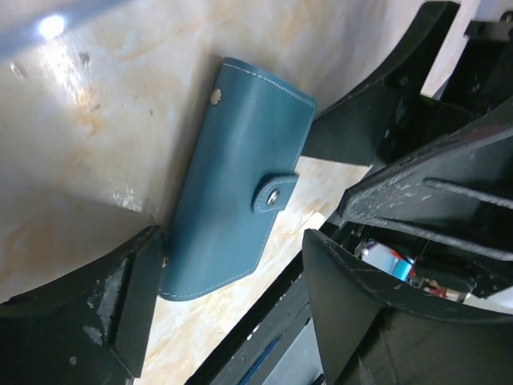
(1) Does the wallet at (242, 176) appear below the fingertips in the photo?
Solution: No.
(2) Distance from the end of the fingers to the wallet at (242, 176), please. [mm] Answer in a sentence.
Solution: The wallet at (242, 176) is 27 millimeters away.
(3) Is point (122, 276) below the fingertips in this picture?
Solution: Yes.
